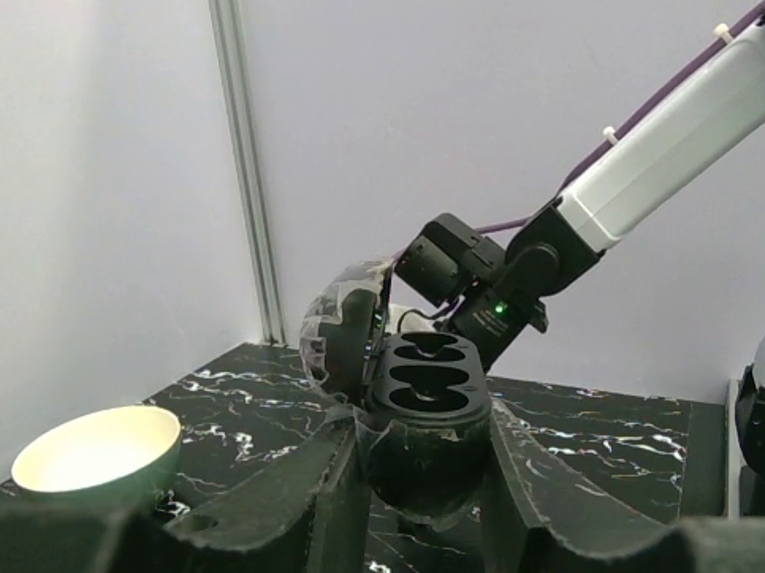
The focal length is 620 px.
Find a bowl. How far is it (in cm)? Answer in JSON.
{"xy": [110, 458], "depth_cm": 65.3}
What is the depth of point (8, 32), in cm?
64.6
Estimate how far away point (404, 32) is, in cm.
81.3
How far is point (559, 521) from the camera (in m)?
0.076
